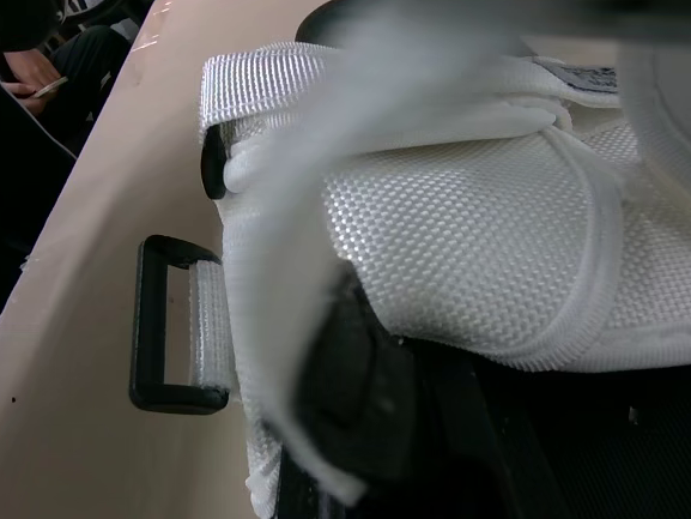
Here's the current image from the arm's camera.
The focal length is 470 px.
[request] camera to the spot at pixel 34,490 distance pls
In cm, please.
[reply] ~14.1 cm
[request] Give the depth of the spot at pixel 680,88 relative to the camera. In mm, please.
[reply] ~70 mm
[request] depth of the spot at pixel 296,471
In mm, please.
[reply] ~61 mm
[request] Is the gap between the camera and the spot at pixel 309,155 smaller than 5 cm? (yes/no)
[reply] no
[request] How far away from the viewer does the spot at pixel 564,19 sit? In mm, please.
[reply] ~82 mm
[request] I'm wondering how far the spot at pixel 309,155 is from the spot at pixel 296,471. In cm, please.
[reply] ~4.8 cm
